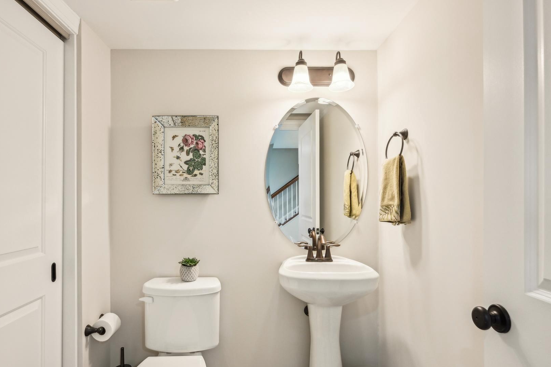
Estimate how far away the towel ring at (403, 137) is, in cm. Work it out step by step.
Endpoints: (407, 129), (386, 158)
Physical size ~ 17.7 cm
Size in the image = sqrt((407 - 386)**2 + (158 - 129)**2) = 36 px
Focal length ~ 310 px
Depth = focal length * physical size / size in the image = 310 * 17.7 / 36 = 152.4 cm
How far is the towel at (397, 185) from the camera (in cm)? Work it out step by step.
Endpoints: (395, 156), (394, 224)
Physical size ~ 32.8 cm
Size in the image = sqrt((395 - 394)**2 + (224 - 156)**2) = 68 px
Depth = focal length * physical size / size in the image = 310 * 32.8 / 68 = 149.5 cm
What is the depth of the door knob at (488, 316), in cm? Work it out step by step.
Endpoints: (472, 318), (510, 318)
Physical size ~ 9.2 cm
Size in the image = 510 - 472 = 38 px
Depth = focal length * physical size / size in the image = 310 * 9.2 / 38 = 75.1 cm
